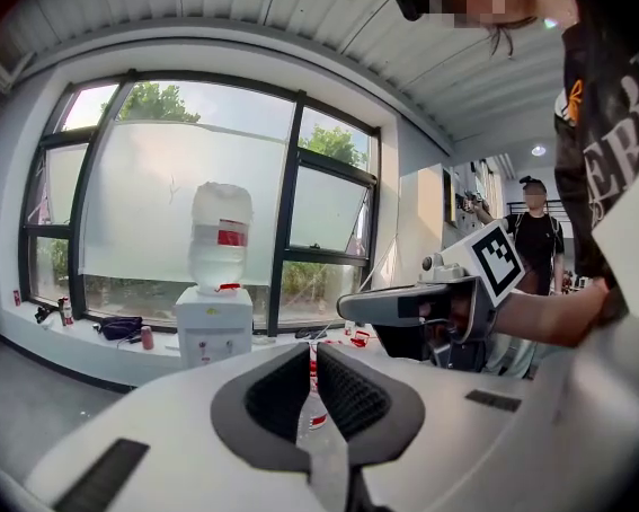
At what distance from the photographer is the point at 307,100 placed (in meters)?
1.33

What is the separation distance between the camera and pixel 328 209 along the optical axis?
4.927ft

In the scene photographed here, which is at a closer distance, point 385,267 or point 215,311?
point 215,311

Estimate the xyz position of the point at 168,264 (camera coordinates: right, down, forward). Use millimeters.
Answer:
(-1103, 59, 992)

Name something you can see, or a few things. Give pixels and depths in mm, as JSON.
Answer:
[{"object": "dispenser", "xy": [215, 324], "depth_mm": 574}]

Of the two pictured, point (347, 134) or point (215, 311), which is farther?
point (347, 134)

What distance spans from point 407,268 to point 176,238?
1.80 meters

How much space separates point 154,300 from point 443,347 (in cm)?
160.9

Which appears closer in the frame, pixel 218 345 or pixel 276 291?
pixel 218 345

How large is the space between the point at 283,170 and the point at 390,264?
121.8 centimetres

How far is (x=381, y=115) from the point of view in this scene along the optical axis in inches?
58.25

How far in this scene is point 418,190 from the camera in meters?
1.25

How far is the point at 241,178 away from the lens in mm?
1187

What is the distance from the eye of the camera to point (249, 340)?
653mm

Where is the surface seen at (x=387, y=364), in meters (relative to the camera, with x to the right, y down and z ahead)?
(0.033, 0.052, 0.071)

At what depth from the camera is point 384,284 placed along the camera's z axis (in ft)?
4.98

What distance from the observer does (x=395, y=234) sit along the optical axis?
146.4 centimetres

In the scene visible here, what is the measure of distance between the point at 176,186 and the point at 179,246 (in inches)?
17.71
